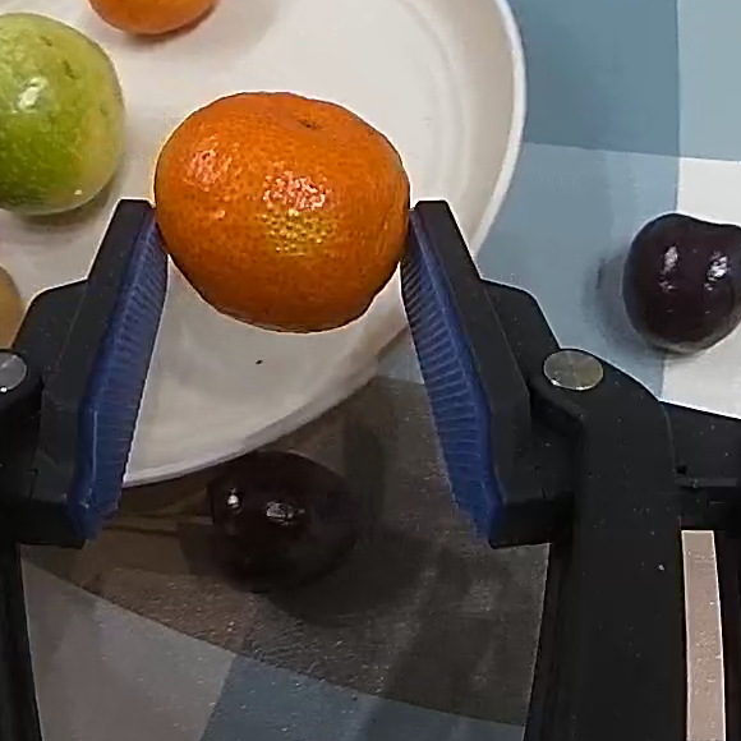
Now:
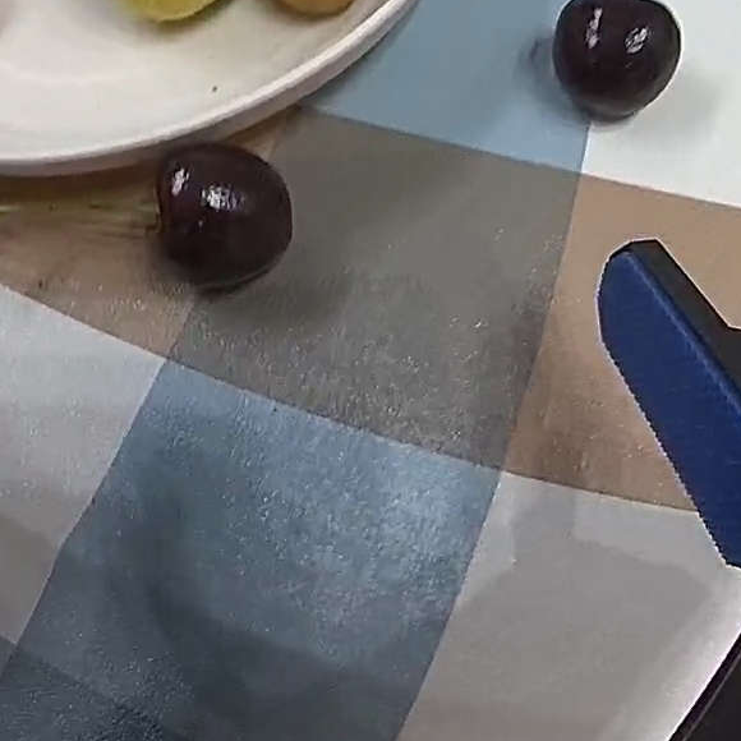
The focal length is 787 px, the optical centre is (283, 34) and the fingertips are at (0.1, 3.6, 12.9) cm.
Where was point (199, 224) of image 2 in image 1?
[260, 535]
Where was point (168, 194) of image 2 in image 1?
[223, 509]
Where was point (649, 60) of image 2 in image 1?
[728, 292]
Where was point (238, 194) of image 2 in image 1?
[298, 506]
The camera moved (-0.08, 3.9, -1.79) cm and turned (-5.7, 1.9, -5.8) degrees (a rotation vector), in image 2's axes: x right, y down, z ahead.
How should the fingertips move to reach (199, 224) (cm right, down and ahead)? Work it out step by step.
Match in image 1: (260, 535)
Lens distortion: too large to triangulate
Estimated depth ≈ 13.6 cm
Right of the camera = (x − centre x) × depth / focal length = (199 − 283) × 13.6 / 787 = -1.5 cm
Down from the camera = (y − centre y) × depth / focal length = (224 − 34) × 13.6 / 787 = 3.3 cm
Offset = (right, down, depth) − fingertips = (-1.5, 3.3, 13.6) − (0.1, 3.6, 12.9) = (-1.6, -0.3, 0.7) cm
Is that point where the fingertips would close? maybe
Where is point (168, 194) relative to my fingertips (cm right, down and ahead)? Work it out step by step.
Match in image 1: (223, 509)
Lens distortion: too large to triangulate
Estimated depth ≈ 13.9 cm
Right of the camera = (x − centre x) × depth / focal length = (168 − 283) × 13.9 / 787 = -2.0 cm
Down from the camera = (y − centre y) × depth / focal length = (194 − 34) × 13.9 / 787 = 2.8 cm
Offset = (right, down, depth) − fingertips = (-2.0, 2.8, 13.9) − (0.1, 3.6, 12.9) = (-2.1, -0.8, 1.0) cm
Is that point where the fingertips would close? maybe
